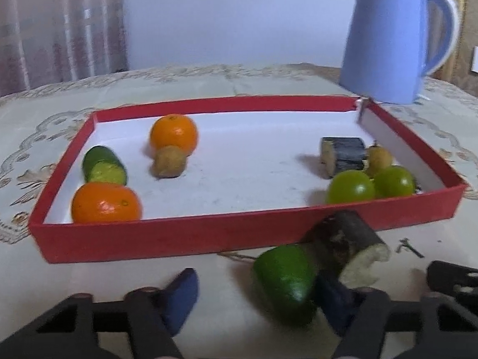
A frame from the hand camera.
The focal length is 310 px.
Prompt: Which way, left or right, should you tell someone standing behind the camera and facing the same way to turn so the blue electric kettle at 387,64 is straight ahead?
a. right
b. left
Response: a. right

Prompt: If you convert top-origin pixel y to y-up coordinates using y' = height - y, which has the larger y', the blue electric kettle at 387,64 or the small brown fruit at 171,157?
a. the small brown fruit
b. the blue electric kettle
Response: b. the blue electric kettle

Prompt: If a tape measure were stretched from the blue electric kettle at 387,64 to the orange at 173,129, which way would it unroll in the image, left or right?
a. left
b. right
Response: a. left

